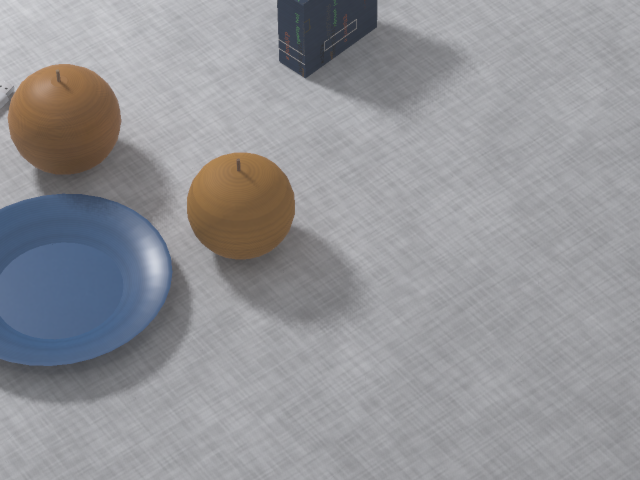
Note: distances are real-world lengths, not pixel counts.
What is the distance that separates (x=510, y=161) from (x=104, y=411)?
1.197 ft

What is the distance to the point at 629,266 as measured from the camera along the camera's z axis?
4.591 feet

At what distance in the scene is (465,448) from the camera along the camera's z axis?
1293mm

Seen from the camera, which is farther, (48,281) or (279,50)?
(279,50)

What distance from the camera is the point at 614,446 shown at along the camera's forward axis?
1292 mm

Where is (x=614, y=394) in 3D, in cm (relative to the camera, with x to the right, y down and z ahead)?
(19.5, 10.2, 132.2)

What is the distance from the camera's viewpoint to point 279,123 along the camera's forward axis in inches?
59.17

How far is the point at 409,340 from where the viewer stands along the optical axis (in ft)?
4.448

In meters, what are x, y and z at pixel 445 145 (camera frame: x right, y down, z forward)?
(0.093, -0.070, 1.484)

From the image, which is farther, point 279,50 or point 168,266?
point 279,50

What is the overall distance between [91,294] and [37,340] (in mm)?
54

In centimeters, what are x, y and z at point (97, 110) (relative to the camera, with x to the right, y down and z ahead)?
(-15.9, -9.2, 142.4)

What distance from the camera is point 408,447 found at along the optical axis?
1294 millimetres

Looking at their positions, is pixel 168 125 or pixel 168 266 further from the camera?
pixel 168 125

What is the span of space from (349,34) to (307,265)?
232 millimetres

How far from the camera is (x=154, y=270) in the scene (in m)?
1.383

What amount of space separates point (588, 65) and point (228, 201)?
344mm

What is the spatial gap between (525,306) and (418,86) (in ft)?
0.767

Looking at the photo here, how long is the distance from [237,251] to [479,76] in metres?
0.275

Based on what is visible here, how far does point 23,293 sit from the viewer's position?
1384 mm

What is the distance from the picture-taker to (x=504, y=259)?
140.5 centimetres
